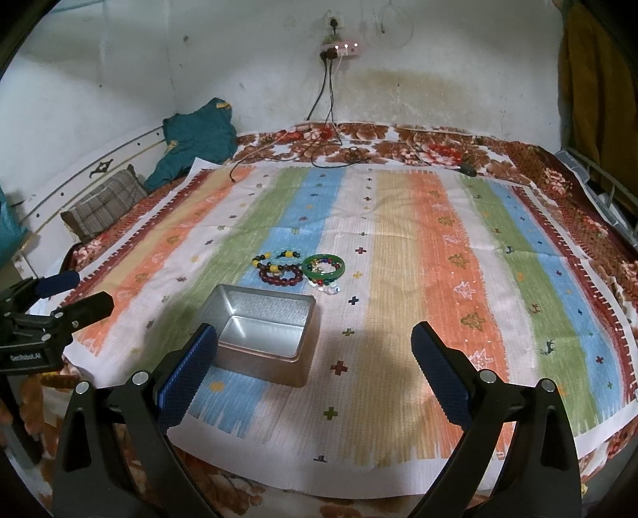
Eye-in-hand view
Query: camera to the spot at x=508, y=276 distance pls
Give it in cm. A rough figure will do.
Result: 36 cm.
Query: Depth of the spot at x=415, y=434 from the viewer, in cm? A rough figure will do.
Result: 20 cm.
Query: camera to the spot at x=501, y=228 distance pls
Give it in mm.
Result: 470 mm.
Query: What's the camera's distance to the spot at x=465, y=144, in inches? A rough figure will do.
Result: 32 in.
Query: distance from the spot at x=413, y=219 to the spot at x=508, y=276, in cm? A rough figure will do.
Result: 24 cm.
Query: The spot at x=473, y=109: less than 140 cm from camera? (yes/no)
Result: Yes.
